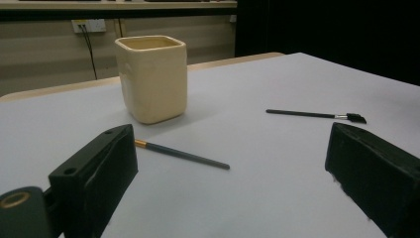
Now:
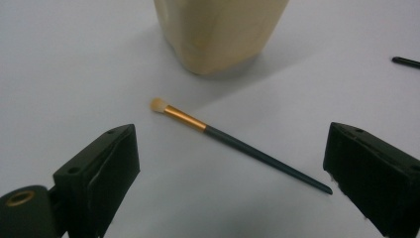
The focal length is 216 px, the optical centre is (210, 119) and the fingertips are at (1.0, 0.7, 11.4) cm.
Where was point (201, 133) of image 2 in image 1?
[143, 148]
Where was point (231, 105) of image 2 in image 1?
[166, 136]
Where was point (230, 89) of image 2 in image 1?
[166, 130]
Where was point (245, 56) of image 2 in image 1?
[173, 111]
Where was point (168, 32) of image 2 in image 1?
[128, 103]
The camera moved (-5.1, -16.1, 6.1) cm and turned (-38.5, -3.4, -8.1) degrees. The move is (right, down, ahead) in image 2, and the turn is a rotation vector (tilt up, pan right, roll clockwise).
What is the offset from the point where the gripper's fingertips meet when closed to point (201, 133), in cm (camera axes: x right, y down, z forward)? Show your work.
Same point in image 1: (143, 148)
Lens distortion: small
Corrected for the turn = (143, 148) rotated by (38.5, 3.4, 8.1) degrees = (155, -20)
Parallax in y = -20 - 133 = -153 px
Pixels from centre = -20 - 119 = -139 px
Depth = (focal length * move down - pixels from centre * move ahead) / parallax = (216 * (-16.1) - (-139) * 6.1) / (-153) = (-3477.6 - (-847.9)) / (-153) = -2629.7 / (-153) = 17.2 cm
Right of the camera = (x - centre x) * depth / focal length = (201 - 210) * 17.2 / 216 = -0.7 cm
Down from the camera = (y - centre y) * depth / focal length = (133 - 119) * 17.2 / 216 = 1.1 cm
Offset = (right, down, depth) - fingertips = (-0.7, 1.1, 17.2) - (1.0, 0.7, 11.4) = (-1.7, 0.4, 5.8) cm
Would the fingertips close on that exact spot? no
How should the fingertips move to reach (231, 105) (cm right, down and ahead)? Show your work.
Same point in image 1: (166, 136)
Lens distortion: small
Corrected for the turn = (166, 136) rotated by (38.5, 3.4, 8.1) degrees = (182, -33)
Parallax in y = -33 - 105 = -138 px
Pixels from centre = -33 - 119 = -152 px
Depth = (focal length * move down - pixels from centre * move ahead) / parallax = (216 * (-16.1) - (-152) * 6.1) / (-138) = (-3477.6 - (-927.2)) / (-138) = -2550.4 / (-138) = 18.5 cm
Right of the camera = (x - centre x) * depth / focal length = (231 - 210) * 18.5 / 216 = 1.8 cm
Down from the camera = (y - centre y) * depth / focal length = (105 - 119) * 18.5 / 216 = -1.2 cm
Offset = (right, down, depth) - fingertips = (1.8, -1.2, 18.5) - (1.0, 0.7, 11.4) = (0.8, -1.9, 7.1) cm
Would the fingertips close on that exact spot? no
